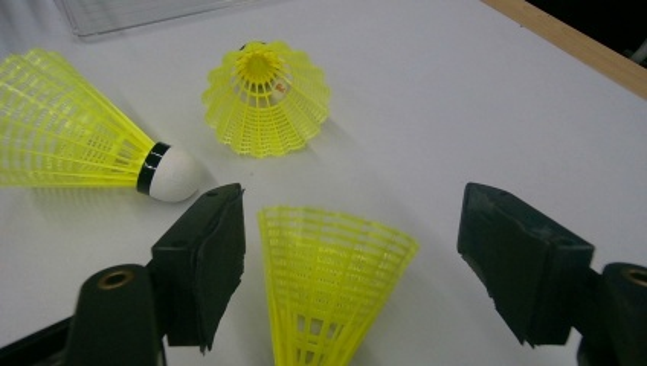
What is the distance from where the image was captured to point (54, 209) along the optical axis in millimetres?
159

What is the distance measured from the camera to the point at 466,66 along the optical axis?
0.261 meters

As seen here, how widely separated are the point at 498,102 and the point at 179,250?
247 mm

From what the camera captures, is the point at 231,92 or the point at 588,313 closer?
the point at 588,313

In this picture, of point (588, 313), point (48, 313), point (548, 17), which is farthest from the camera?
point (548, 17)

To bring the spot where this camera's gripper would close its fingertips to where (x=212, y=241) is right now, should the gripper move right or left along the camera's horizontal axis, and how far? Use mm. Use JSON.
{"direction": "left", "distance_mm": 33}

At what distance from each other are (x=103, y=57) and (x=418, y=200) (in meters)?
0.228

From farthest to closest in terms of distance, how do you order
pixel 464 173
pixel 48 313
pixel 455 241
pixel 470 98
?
pixel 470 98
pixel 464 173
pixel 455 241
pixel 48 313

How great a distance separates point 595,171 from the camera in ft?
0.704

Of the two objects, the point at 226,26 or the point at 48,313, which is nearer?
the point at 48,313

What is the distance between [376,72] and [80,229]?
0.206 meters

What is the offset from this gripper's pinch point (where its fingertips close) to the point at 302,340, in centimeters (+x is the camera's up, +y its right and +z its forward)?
(-4.6, -1.6, -0.2)

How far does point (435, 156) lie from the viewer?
8.11 inches

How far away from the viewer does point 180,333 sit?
68mm

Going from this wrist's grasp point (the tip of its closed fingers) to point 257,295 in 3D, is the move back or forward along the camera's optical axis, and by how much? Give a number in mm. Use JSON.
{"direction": "forward", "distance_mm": 35}

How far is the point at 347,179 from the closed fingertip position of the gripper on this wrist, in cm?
7.7

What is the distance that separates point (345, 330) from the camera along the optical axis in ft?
0.359

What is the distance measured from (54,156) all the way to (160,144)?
4.1cm

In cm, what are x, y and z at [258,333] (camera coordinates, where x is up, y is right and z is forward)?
(-6.3, -2.7, 13.9)

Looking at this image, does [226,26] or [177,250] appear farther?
[226,26]

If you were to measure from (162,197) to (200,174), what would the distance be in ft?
0.069

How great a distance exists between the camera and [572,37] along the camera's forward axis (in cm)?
34.0

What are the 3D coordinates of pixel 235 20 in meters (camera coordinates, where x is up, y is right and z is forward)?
(0.129, -0.069, 0.262)

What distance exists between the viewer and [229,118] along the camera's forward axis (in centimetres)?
18.6

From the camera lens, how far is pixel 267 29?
260 mm

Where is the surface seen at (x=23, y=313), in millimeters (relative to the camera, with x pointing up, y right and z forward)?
(-53, -121, 134)

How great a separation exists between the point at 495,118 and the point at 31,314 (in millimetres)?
277
